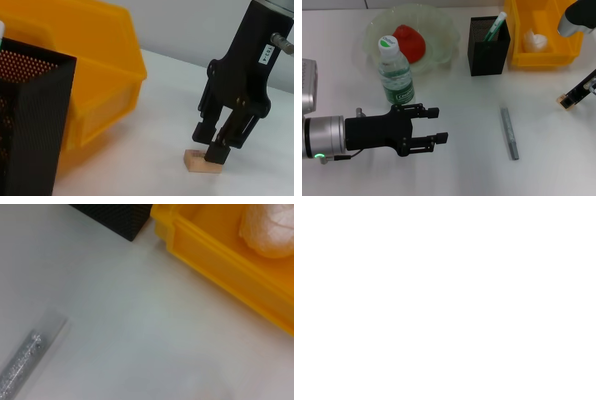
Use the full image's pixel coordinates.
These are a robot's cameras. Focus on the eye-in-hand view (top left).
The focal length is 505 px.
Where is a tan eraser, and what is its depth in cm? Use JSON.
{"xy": [198, 161], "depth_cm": 46.2}
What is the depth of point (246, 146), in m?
0.54
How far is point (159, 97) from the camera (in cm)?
62.6
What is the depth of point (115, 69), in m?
0.51
